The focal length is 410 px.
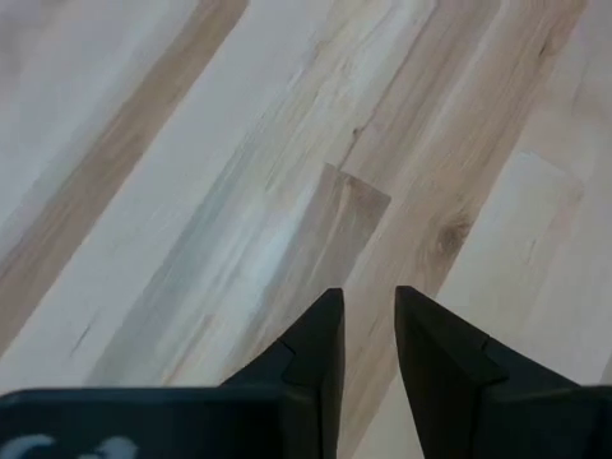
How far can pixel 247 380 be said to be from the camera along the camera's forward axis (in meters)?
0.061

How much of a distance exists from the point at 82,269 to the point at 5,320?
1.79 inches

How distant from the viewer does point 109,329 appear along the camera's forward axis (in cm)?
21.5

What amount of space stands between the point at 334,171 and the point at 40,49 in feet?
0.634

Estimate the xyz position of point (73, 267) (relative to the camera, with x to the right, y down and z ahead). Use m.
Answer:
(-0.122, 0.020, 0.224)

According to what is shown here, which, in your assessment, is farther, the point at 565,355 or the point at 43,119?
the point at 43,119

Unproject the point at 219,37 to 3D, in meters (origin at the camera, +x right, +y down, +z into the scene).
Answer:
(-0.051, -0.114, 0.248)

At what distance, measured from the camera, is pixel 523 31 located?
23.5 centimetres

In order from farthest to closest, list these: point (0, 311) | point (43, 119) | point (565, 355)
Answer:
1. point (43, 119)
2. point (0, 311)
3. point (565, 355)

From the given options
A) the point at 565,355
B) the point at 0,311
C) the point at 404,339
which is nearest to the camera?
the point at 404,339

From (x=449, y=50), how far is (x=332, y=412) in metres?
0.227

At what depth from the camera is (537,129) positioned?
0.220m

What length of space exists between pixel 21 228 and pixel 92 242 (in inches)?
1.63

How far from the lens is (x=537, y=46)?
0.760 ft

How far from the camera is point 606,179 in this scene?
0.211 m

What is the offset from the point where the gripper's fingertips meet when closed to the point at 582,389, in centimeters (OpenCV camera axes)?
(0.9, -0.5, -7.2)

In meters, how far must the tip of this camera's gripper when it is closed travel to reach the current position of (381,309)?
0.102

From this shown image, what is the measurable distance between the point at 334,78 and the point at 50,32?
175mm

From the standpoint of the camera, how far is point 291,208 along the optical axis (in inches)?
8.73

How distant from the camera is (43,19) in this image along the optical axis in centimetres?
26.0

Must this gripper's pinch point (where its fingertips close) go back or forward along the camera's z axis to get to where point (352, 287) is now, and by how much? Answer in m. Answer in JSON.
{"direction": "forward", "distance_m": 0.101}

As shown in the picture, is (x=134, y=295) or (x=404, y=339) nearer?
(x=404, y=339)

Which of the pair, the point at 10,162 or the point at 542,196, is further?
the point at 10,162

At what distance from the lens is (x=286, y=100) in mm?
236

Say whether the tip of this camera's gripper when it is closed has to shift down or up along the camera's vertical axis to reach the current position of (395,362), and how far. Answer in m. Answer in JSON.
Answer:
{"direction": "down", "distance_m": 0.045}

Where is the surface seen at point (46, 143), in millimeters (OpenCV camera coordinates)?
(-146, -49, 241)

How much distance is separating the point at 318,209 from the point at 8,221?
0.169 m
